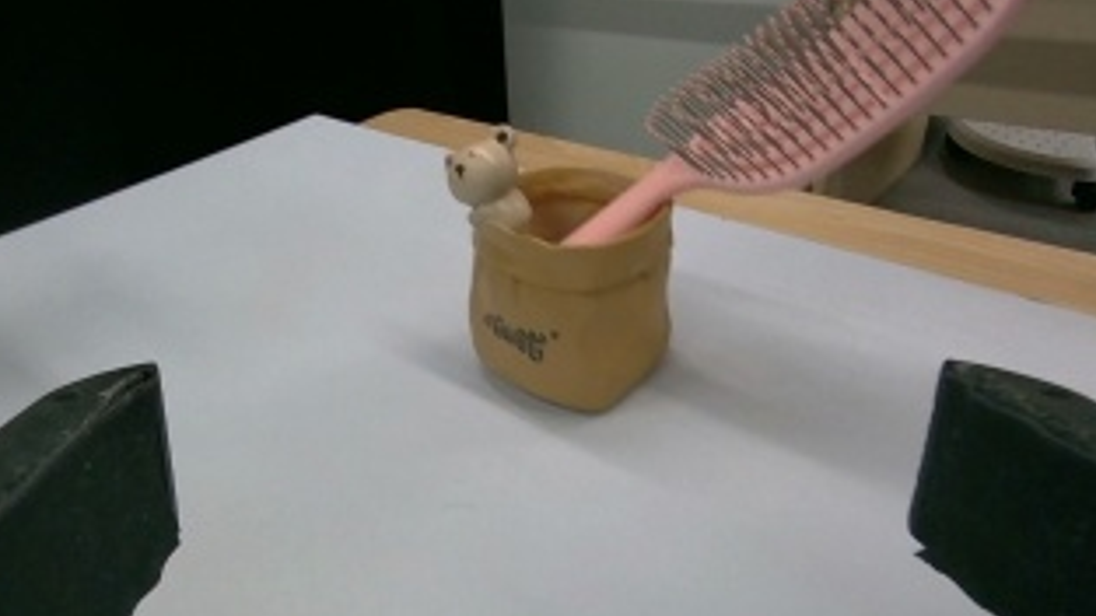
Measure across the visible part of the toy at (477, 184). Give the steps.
Actual span ~ 2.3 cm
Edges: (453, 189), (515, 177)
Apparent span = sqrt((515 - 453)**2 + (189 - 177)**2) = 63 px
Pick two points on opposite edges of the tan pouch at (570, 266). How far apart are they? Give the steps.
Actual span ~ 10.0 cm
Edges: (565, 403), (574, 169)
Apparent span = sqrt((574 - 565)**2 + (403 - 169)**2) = 234 px
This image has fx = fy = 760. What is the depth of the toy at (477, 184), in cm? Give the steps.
Depth = focal length * actual span / apparent span = 760 * 2.3 / 63 = 27.7 cm
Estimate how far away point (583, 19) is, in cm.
164.7
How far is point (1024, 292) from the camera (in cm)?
37.4
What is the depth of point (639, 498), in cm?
26.6
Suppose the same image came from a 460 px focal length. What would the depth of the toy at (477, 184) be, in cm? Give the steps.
Depth = focal length * actual span / apparent span = 460 * 2.3 / 63 = 16.8 cm
